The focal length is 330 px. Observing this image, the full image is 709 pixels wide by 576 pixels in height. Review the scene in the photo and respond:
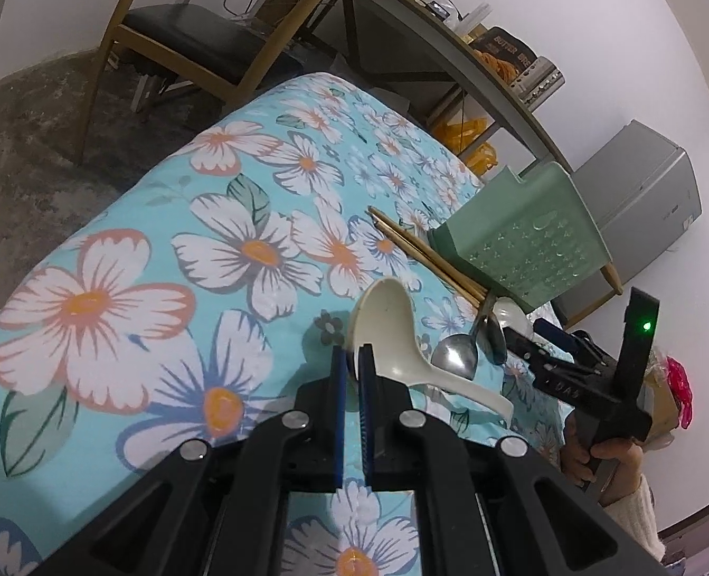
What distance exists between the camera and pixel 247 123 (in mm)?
203

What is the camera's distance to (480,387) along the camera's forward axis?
0.173m

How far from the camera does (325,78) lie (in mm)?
410

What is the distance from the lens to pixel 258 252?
0.144 m

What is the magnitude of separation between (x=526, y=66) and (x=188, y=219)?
3.419ft

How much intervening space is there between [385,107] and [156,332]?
495 millimetres

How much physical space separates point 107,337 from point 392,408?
0.297 feet

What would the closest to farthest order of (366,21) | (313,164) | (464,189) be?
(313,164) → (464,189) → (366,21)

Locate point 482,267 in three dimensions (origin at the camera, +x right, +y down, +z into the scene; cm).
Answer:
(12.3, -1.9, 29.4)

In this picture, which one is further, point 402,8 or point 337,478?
point 402,8

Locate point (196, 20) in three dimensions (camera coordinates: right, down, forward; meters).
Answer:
(-0.355, -0.604, 0.482)

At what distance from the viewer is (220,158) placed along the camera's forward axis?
0.165m

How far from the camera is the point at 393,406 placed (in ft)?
0.288

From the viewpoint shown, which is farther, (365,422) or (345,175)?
(345,175)

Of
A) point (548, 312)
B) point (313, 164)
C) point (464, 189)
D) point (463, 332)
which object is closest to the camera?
point (313, 164)

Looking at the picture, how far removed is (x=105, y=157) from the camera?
0.632 metres

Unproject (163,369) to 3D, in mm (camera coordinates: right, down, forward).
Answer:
(-61, 26, 88)

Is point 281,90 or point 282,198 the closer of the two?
point 282,198

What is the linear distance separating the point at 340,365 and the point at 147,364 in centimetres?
6.5

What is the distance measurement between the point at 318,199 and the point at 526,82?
2.591 ft

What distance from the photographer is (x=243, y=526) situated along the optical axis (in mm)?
44

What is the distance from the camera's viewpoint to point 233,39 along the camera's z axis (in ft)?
1.740

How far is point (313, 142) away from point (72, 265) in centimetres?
19.6
